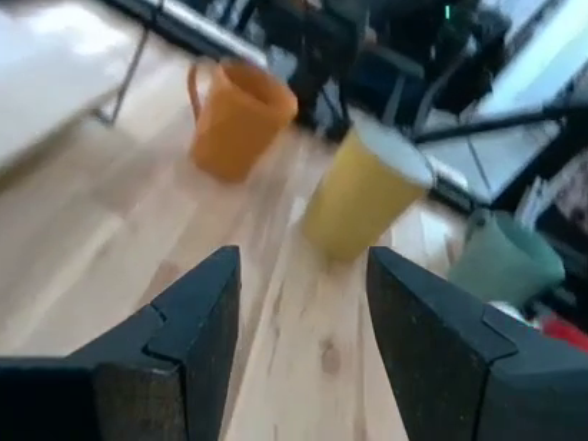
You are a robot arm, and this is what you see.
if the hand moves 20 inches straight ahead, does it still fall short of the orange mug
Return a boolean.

false

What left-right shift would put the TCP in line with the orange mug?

1.2 inches to the left

